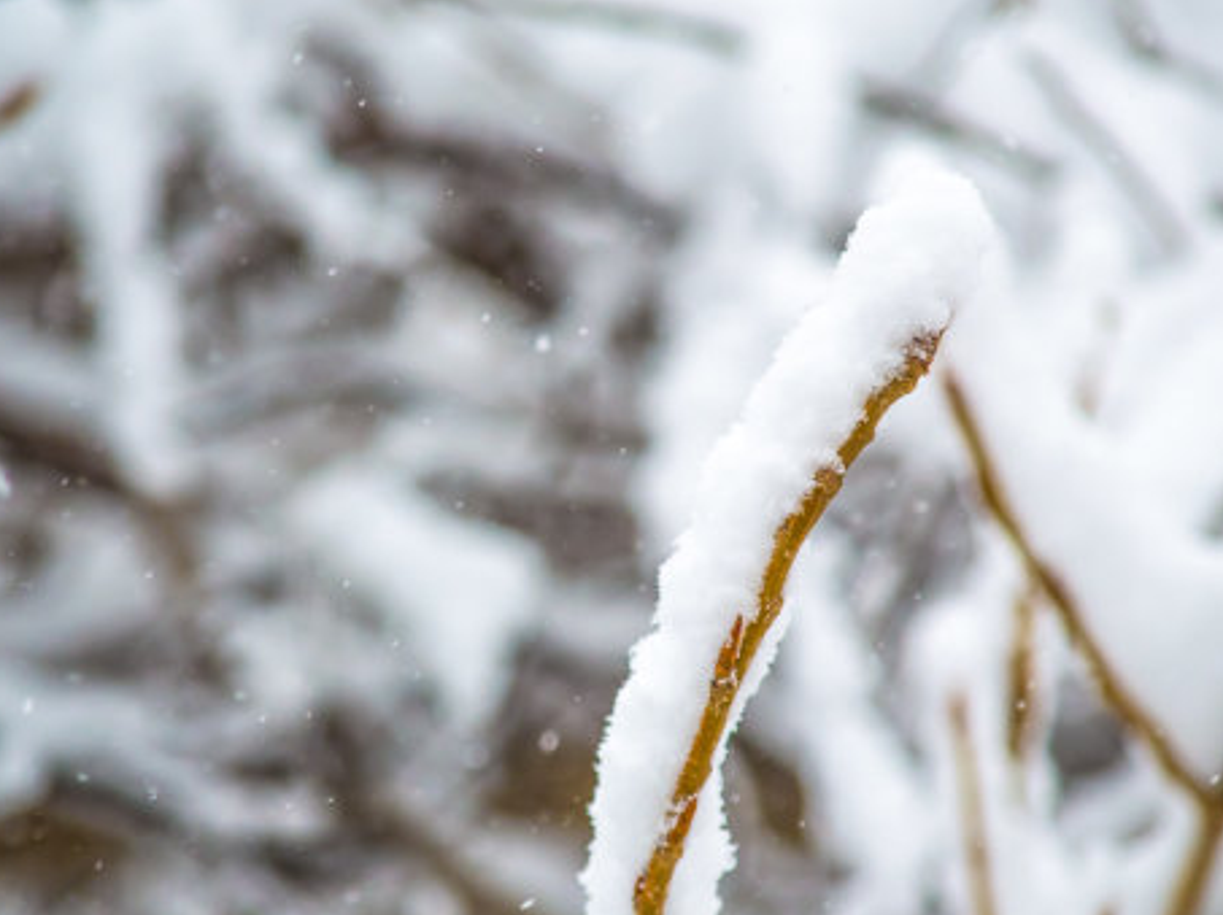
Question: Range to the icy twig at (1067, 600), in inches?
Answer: 16 inches

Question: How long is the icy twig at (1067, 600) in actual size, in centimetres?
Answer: 13 centimetres

